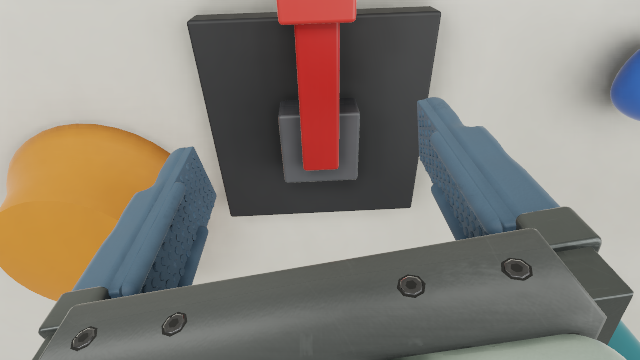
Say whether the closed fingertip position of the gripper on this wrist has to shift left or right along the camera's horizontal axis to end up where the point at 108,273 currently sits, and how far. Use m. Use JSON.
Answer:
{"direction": "left", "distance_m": 0.051}

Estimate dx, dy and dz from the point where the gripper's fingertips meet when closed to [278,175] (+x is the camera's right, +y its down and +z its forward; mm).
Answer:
(-26, 9, 101)

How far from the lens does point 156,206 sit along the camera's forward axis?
0.116 metres

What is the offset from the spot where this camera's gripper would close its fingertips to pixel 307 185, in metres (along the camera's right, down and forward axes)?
(-0.005, 0.017, 0.107)

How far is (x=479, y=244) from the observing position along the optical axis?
0.064 m

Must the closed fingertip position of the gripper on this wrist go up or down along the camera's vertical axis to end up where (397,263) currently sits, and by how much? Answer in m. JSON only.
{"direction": "down", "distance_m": 0.028}

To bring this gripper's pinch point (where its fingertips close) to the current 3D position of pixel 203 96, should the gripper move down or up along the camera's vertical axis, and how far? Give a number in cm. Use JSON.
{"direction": "up", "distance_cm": 4.0}

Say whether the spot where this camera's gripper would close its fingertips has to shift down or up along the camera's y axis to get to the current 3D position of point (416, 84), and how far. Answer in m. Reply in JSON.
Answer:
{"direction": "up", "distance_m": 0.048}

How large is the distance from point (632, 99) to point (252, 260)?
312mm

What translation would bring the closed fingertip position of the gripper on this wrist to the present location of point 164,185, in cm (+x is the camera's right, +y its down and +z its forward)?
(-5.1, 1.5, -2.7)

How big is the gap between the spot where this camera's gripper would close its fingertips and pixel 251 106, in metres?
0.087

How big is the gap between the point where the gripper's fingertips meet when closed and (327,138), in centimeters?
5.0

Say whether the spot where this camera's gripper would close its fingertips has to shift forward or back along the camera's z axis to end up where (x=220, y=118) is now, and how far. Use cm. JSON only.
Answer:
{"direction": "forward", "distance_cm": 7.4}

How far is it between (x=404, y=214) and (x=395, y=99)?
120 millimetres

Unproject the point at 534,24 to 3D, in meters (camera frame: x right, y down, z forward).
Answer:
(0.136, -0.099, 0.221)

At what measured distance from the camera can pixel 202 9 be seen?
0.682 ft

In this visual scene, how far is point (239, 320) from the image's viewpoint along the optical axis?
0.061m

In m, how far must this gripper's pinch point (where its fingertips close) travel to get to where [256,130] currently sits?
0.091

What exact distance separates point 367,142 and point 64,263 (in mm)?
219

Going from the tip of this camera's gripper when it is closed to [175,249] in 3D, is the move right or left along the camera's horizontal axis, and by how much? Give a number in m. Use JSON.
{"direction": "left", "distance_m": 0.044}
